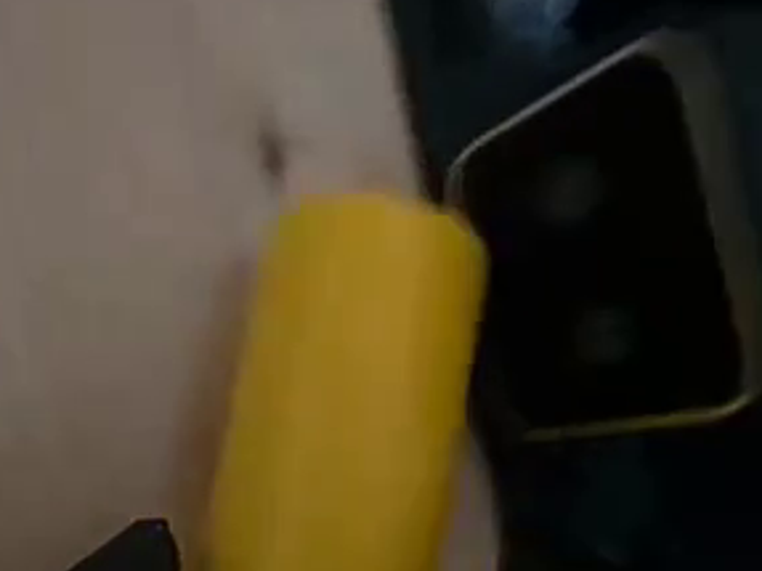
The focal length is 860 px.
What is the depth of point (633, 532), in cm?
12.1
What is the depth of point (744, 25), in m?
0.092
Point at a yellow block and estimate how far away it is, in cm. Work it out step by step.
Position in the image: (330, 497)
Endpoints: (226, 434), (453, 475)
Size in pixels = √((453 - 226)² + (475 - 434)²) = 231 px
Actual size ≈ 2.8 cm
Depth = focal length × actual size / size in pixels = 860 × 2.8 / 231 = 10.4 cm
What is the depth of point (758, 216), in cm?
9.0
